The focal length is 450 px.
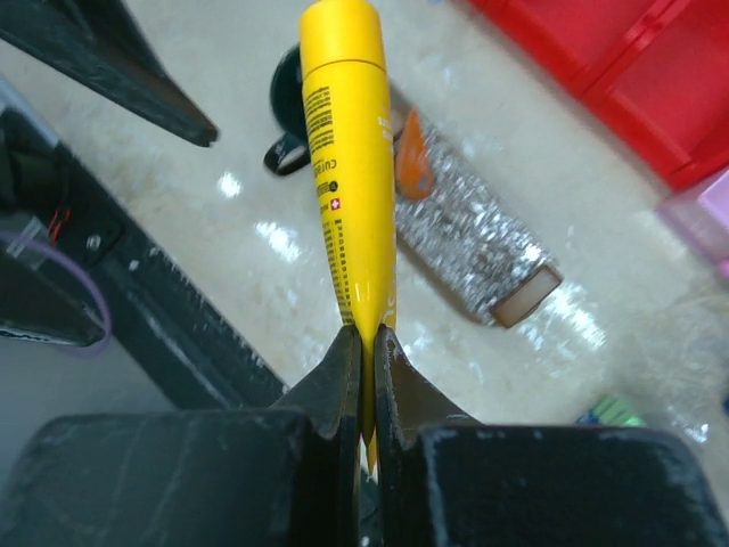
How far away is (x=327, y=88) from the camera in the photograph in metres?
0.14

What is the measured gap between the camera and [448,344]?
461mm

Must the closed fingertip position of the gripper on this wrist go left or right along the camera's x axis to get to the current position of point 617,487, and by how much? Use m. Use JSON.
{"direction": "right", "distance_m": 0.018}

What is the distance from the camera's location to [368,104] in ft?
0.47

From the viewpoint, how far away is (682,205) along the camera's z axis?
0.38m

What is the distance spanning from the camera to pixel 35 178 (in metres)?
0.46

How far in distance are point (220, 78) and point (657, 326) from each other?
0.52m

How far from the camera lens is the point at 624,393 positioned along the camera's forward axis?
1.440ft

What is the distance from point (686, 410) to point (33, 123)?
0.76 metres

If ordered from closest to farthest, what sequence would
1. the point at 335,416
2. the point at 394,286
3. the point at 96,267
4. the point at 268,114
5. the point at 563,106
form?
the point at 335,416 → the point at 394,286 → the point at 563,106 → the point at 268,114 → the point at 96,267

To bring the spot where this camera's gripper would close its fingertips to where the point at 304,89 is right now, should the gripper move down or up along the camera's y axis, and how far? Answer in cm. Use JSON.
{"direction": "up", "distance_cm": 8.3}

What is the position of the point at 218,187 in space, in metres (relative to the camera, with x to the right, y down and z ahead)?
(-0.169, -0.101, 0.485)

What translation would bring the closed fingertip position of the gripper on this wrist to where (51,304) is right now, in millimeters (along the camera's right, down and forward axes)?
(-125, -8, 24)

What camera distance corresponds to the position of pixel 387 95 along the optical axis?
152mm

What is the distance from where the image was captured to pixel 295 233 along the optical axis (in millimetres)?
476

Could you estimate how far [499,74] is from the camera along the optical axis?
17.23 inches

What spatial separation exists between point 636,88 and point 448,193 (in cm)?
22.6

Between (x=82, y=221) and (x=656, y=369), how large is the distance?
0.63 m

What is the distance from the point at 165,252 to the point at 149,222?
38mm

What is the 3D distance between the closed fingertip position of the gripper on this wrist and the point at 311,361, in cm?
34.7

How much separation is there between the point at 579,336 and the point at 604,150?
0.597ft

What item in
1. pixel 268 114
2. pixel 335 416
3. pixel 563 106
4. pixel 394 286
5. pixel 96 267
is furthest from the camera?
pixel 96 267

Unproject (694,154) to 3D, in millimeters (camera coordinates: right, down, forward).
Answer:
(290, -114, 400)

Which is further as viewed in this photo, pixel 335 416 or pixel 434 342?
pixel 434 342

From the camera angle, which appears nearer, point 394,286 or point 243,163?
point 394,286

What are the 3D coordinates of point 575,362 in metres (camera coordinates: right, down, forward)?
(0.201, 0.082, 0.444)

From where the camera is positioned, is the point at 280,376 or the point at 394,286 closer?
the point at 394,286
